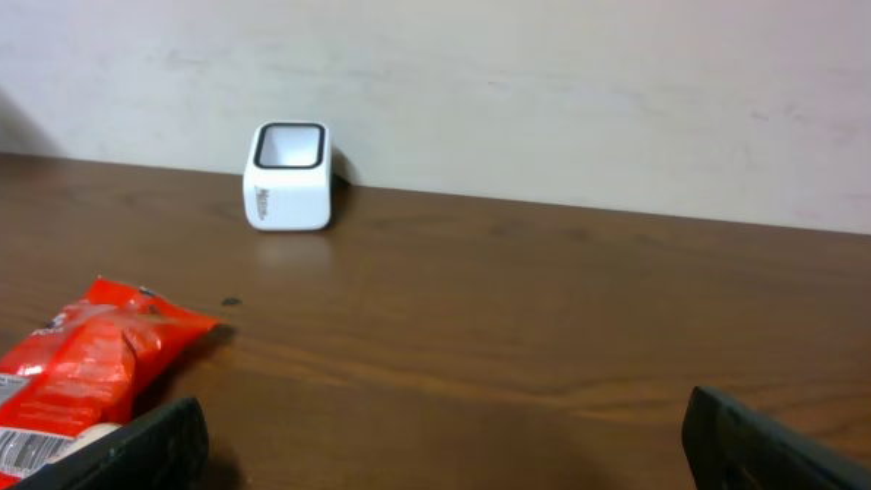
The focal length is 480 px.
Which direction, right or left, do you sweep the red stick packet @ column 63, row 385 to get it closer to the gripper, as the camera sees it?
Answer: Right
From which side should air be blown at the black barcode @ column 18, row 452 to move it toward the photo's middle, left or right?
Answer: Left
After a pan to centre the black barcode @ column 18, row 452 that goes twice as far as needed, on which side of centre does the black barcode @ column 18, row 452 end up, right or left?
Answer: Right
